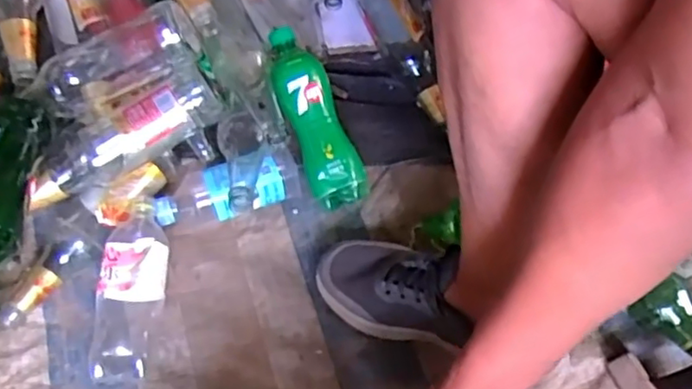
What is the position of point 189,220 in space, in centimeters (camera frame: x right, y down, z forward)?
(-18.5, 3.0, 73.9)

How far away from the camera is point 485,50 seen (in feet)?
1.312

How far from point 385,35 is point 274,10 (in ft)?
0.505

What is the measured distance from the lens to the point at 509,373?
0.476 m

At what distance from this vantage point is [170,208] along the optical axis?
2.354 ft

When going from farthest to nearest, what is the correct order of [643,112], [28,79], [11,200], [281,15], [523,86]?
[281,15] → [28,79] → [11,200] → [523,86] → [643,112]

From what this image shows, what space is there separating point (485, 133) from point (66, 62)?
18.62 inches

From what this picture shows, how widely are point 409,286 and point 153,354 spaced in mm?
286

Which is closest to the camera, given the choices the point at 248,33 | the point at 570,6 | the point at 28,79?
the point at 570,6

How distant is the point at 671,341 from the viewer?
686 mm

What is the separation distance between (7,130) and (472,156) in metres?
0.460

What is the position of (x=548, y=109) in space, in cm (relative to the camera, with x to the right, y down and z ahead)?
(13.5, -5.7, 41.7)

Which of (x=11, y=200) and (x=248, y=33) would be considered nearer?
(x=11, y=200)

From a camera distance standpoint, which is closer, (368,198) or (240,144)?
(240,144)

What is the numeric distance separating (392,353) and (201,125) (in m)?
0.329

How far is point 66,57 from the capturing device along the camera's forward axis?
0.673m

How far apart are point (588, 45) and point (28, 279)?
59.0cm

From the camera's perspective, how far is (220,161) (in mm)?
748

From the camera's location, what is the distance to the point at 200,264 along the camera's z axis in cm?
72.2

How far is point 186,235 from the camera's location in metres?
0.738

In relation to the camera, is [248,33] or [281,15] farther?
[281,15]

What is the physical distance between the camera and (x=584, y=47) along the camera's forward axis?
39.2 centimetres

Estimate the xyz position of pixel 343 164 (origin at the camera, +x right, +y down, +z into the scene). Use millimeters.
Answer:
(-2, -34, 721)
